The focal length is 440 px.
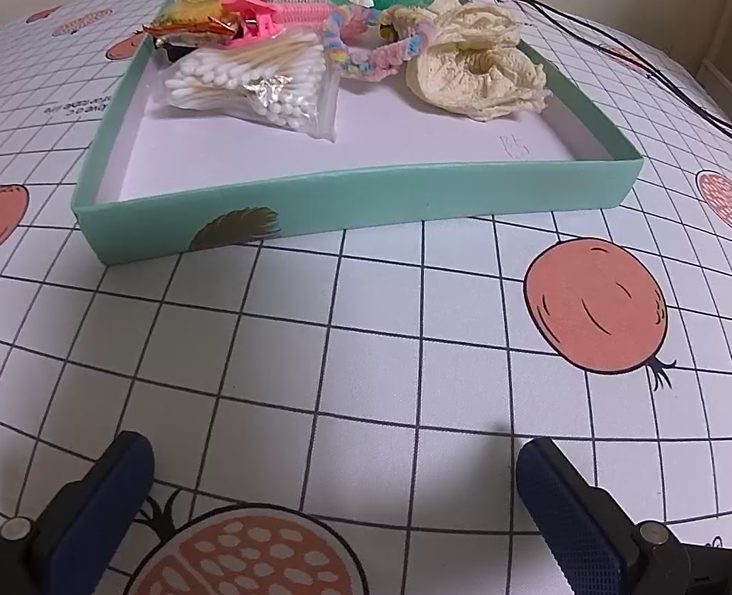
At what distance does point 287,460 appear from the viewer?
4.38 inches

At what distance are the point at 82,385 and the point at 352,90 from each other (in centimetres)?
19.3

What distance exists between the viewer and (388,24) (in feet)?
0.730

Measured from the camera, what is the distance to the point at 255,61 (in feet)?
0.586

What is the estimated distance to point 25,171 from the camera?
0.179 meters

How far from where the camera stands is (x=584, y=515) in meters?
0.072

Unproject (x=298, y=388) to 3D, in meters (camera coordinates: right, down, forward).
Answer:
(-0.019, 0.026, 0.124)

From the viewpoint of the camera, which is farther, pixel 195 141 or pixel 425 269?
pixel 195 141

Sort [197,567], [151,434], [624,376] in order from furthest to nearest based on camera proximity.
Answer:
1. [624,376]
2. [151,434]
3. [197,567]

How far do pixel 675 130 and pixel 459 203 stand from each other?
0.799 ft

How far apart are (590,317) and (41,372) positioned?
0.646ft

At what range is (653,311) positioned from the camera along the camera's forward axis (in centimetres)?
15.1

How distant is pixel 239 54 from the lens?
0.591 feet

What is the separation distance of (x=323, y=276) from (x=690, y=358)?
150 millimetres

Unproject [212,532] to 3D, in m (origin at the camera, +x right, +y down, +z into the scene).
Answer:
(-0.039, 0.061, 0.097)

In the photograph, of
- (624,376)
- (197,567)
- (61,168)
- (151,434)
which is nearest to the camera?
(197,567)

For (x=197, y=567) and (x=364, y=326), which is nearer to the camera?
(x=197, y=567)

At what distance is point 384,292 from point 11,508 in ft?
0.473

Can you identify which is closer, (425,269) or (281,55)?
(425,269)

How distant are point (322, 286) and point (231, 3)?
0.557ft

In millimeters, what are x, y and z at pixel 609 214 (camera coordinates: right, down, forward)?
(117, -40, 182)

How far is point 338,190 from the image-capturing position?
0.467 ft

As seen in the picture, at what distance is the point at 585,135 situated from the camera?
0.195m
